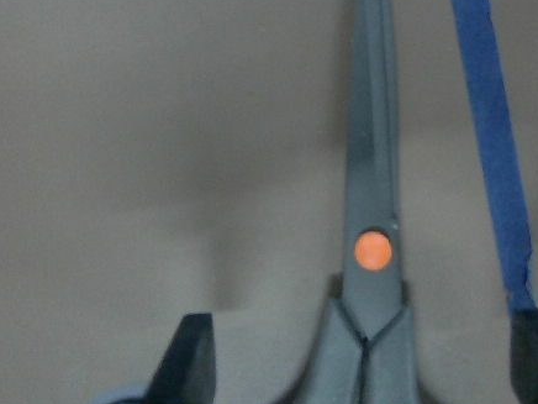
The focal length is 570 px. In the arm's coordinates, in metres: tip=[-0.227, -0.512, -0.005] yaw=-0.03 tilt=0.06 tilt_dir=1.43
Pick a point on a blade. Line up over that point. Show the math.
Blade: pixel (370, 293)
Spot straight below the gripper: (359, 329)
Offset right in the picture ≈ 0.003 m
Offset up in the picture ≈ 0.011 m
Picture right, in the arm's axes = (cos(yaw), sin(yaw)) = (cos(-0.03), sin(-0.03)) = (1.000, -0.030)
Picture up, in the arm's axes = (-sin(yaw), cos(yaw)) = (0.030, 1.000)
Move = offset right × picture right + offset up × picture up = 0.003 × (1.000, -0.030) + 0.011 × (0.030, 1.000) = (0.003, 0.011) m
New position = tip + move = (-0.227, -0.512) + (0.003, 0.011) = (-0.224, -0.501) m
Length of the move = √(0.003² + 0.011²) = 0.011 m
Lined up before the move (within 0.02 m)? 0.011 < 0.02, so yes
